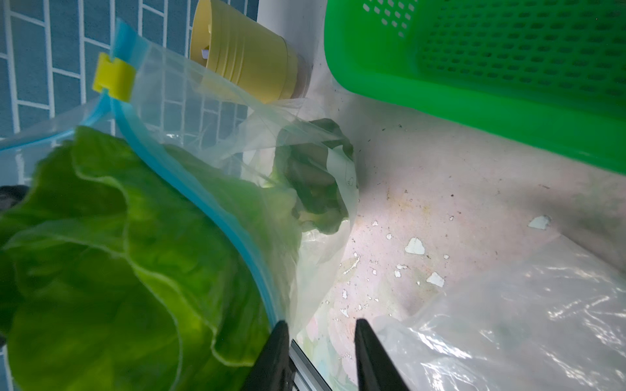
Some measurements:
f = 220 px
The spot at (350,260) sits 30.2 centimeters from the camera.
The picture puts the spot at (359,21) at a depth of 19.8 centimeters.
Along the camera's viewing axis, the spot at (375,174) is 27.4 centimeters out.
